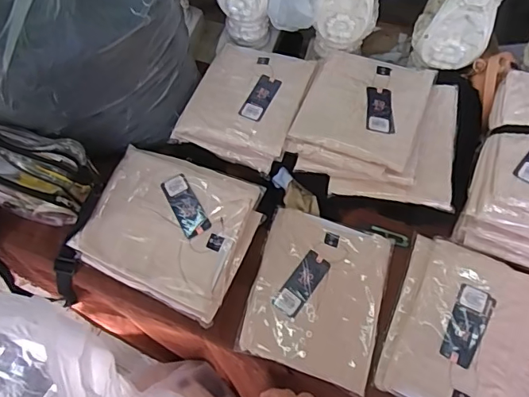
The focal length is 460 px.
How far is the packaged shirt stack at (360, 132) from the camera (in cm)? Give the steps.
Edge pixels: (287, 134), (455, 133)
Actual size: about 31.8 cm
Size in pixels = sqrt((455 - 287)^2 + (134 - 133)^2) = 168 px
Distance from the camera = focal length * actual size / size in pixels = 460 * 31.8 / 168 = 87.1 cm
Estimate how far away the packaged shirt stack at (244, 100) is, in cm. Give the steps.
Edge pixels: (266, 52), (225, 160)
Actual size: about 23.2 cm
Size in pixels = sqrt((266 - 225)^2 + (160 - 52)^2) = 116 px
Distance from the camera = focal length * actual size / size in pixels = 460 * 23.2 / 116 = 92.0 cm
